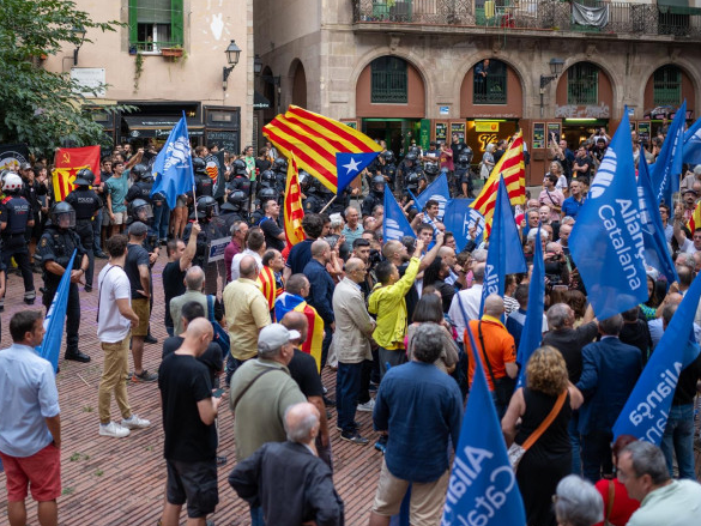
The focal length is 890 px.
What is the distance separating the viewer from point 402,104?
1176 inches

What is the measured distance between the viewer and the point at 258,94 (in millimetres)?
29521

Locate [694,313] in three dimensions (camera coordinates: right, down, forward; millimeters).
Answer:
(2173, 318, 5698)

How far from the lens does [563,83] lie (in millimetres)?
31799

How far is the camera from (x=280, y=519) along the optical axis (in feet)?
15.5

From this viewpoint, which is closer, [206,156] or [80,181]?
[80,181]

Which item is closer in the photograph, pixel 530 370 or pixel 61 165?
pixel 530 370

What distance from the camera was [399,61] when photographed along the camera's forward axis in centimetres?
2985

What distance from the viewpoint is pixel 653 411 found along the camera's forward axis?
5.71 meters

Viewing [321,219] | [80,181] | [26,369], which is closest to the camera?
[26,369]

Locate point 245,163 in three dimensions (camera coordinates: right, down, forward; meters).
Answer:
(-2.41, -2.27, 20.12)

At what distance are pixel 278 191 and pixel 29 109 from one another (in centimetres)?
537

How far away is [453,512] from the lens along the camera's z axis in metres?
4.61

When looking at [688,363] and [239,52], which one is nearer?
[688,363]

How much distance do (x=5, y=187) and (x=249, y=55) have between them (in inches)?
570

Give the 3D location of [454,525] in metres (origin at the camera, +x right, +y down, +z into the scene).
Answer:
(0.54, 1.35, 4.60)

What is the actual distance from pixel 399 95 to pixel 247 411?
25.3 meters

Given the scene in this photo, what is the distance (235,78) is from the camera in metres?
26.6

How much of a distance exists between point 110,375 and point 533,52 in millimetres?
25510

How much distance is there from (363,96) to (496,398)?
76.4 ft

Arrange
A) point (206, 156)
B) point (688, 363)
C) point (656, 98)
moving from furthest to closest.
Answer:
point (656, 98) > point (206, 156) > point (688, 363)

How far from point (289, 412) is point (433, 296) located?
2.57 metres

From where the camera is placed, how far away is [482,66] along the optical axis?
30.4 meters
